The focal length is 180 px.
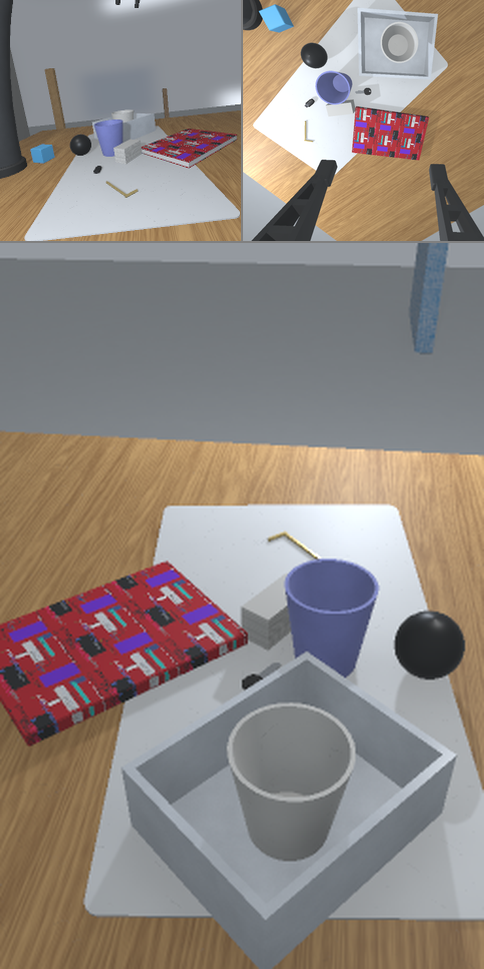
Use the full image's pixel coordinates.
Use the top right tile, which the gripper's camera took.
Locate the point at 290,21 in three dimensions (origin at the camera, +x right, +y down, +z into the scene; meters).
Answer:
(-0.159, -0.229, 0.453)

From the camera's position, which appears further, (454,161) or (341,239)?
(341,239)

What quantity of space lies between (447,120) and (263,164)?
576 mm

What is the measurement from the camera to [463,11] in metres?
0.380

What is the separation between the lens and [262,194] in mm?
1571

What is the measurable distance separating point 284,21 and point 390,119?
1.082 feet

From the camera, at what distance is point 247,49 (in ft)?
1.634

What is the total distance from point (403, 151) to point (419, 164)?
0.079m

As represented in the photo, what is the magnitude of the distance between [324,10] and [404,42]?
199 mm

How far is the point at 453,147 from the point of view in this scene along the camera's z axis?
50.1cm

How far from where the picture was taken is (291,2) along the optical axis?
1.456 ft

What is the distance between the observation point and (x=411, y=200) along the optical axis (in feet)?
1.941

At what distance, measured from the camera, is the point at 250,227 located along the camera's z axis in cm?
171.5

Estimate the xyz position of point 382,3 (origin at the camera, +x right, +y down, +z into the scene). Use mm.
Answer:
(49, -272, 406)

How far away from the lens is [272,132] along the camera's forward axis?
1.865 ft
